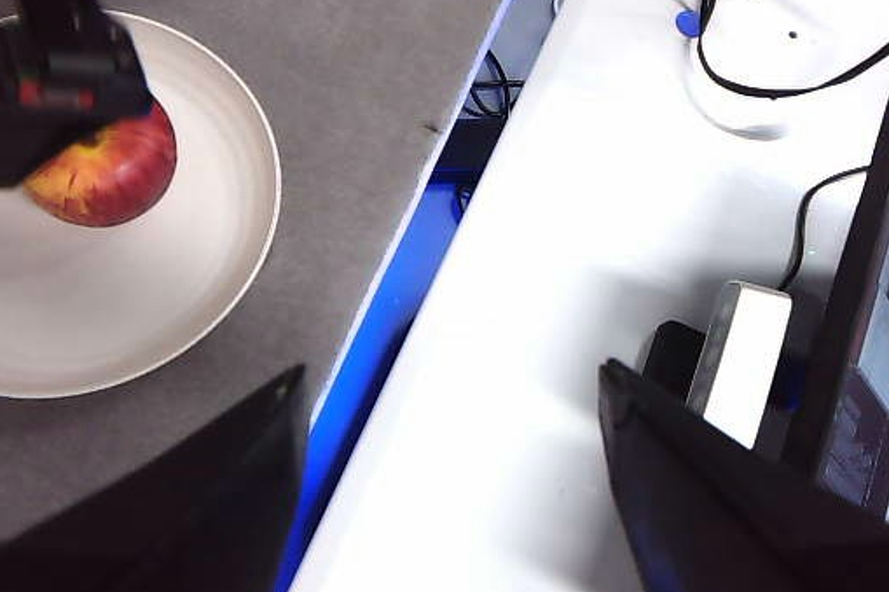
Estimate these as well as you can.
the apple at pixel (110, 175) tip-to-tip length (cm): 6.5
